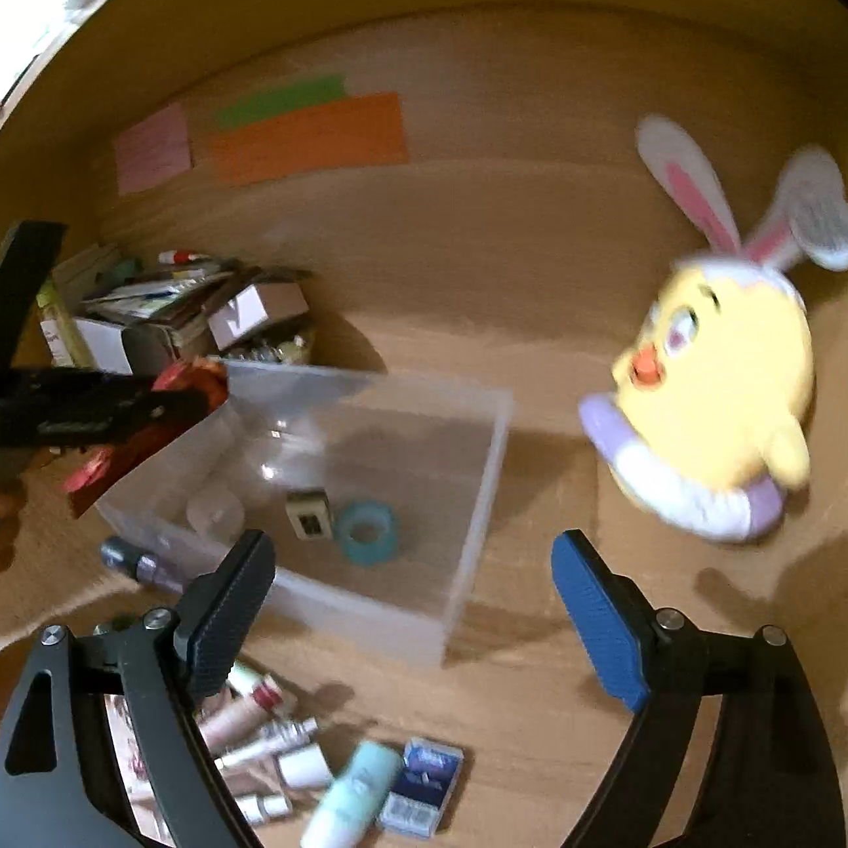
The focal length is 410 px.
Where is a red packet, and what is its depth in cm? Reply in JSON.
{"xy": [123, 454], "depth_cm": 17.1}
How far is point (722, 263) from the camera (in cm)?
17.4
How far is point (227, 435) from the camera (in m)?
0.346
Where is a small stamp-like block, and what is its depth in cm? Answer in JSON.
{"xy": [308, 513], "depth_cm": 24.5}
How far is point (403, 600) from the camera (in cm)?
23.0
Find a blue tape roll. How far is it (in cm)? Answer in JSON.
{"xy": [366, 530], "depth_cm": 25.9}
